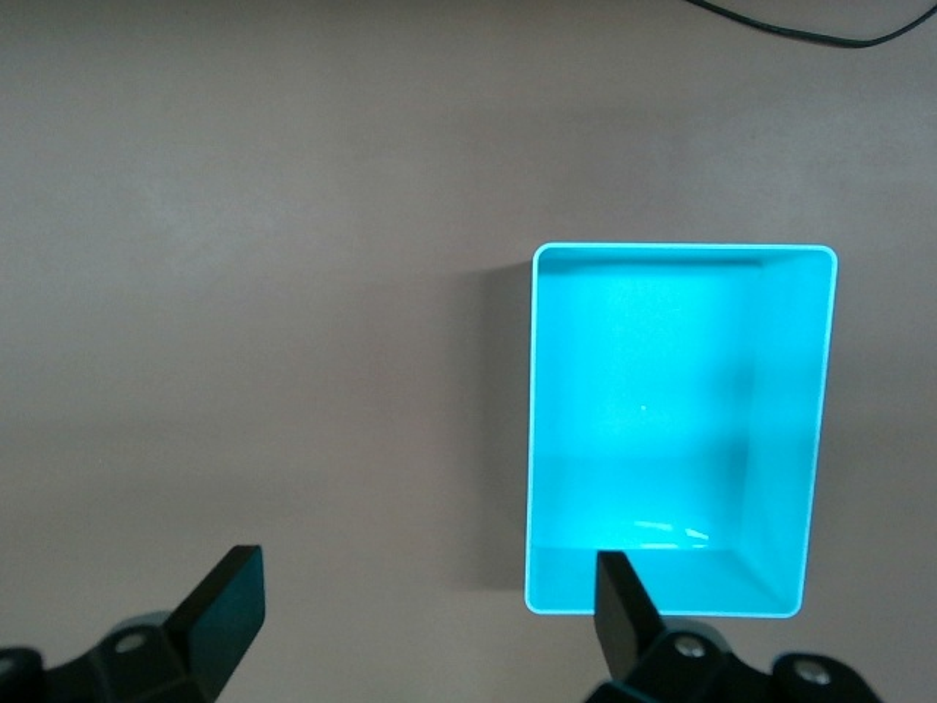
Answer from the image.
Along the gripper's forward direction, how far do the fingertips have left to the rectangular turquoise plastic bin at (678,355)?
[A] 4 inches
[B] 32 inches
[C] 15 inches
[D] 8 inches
C
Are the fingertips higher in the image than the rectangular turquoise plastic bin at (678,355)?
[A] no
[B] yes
A
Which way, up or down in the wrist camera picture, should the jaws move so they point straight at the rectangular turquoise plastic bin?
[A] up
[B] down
A
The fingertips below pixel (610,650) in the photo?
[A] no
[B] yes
A
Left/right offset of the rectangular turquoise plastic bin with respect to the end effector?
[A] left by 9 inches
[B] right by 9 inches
B
